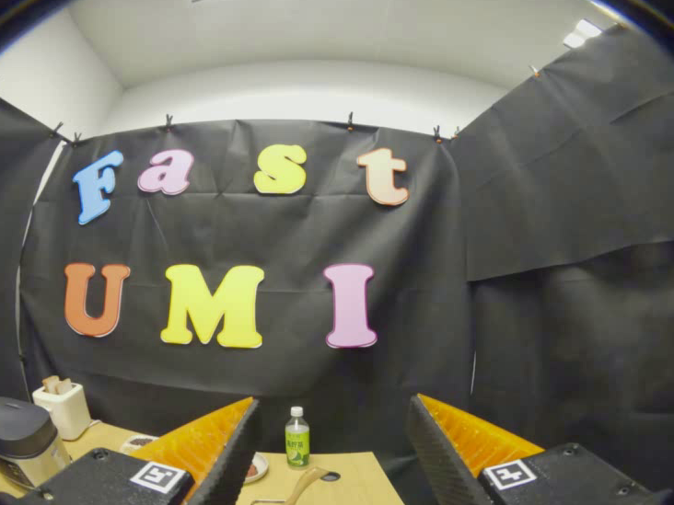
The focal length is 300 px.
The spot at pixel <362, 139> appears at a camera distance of 123.3 centimeters.
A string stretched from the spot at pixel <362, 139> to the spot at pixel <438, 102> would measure 75.1 centimeters.
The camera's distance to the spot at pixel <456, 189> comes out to 118.3 centimeters.
